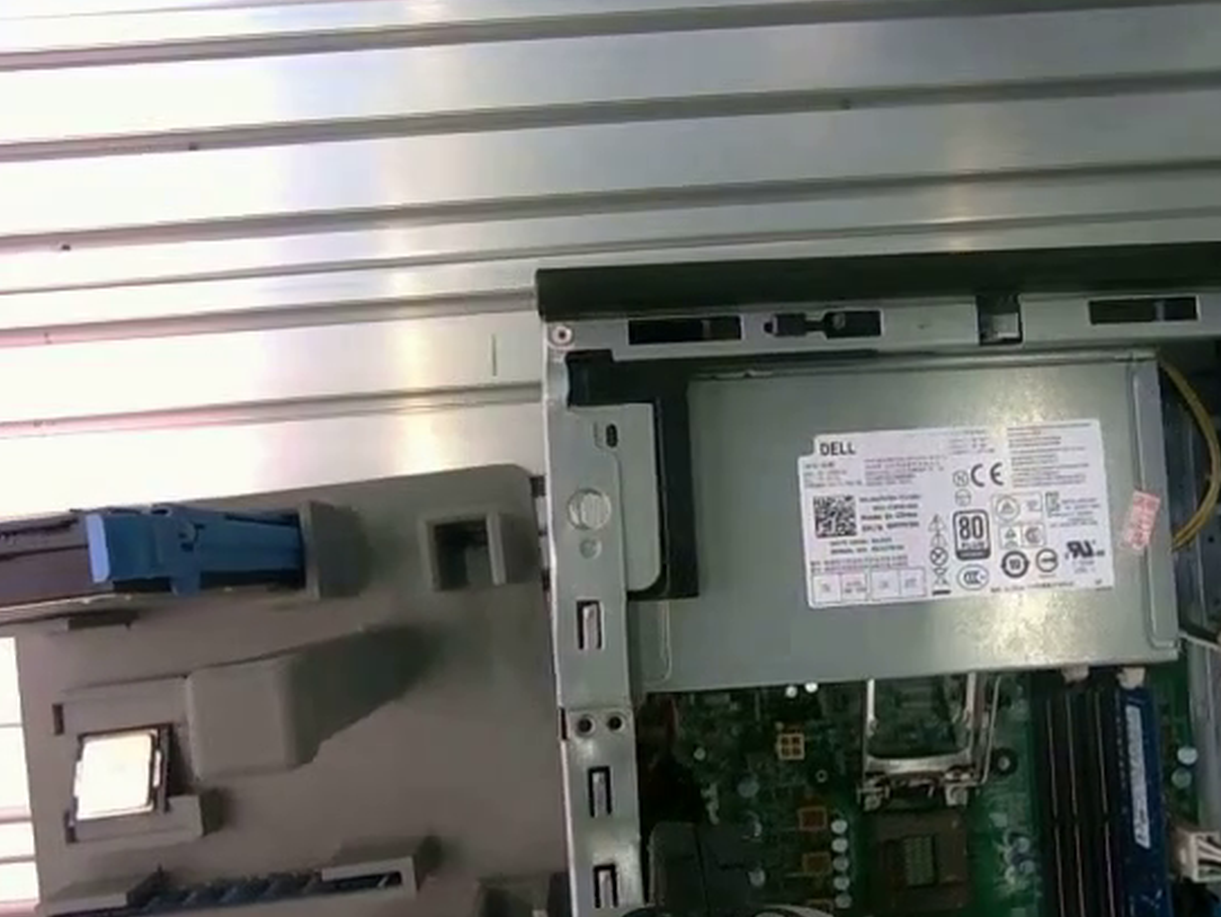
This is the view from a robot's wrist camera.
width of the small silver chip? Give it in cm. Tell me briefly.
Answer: Looks like 3.4 centimeters.
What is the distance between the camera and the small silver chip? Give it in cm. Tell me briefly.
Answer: Maybe 35.4 centimeters.
